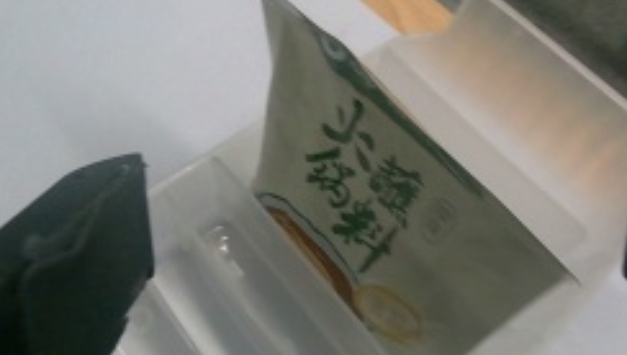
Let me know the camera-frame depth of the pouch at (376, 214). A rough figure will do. 19 centimeters
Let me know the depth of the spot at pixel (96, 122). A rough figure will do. 31 centimeters
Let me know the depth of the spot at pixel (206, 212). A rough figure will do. 28 centimeters
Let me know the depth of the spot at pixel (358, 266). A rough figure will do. 20 centimeters
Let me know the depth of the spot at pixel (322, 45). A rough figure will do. 17 centimeters
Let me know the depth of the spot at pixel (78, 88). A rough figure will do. 32 centimeters
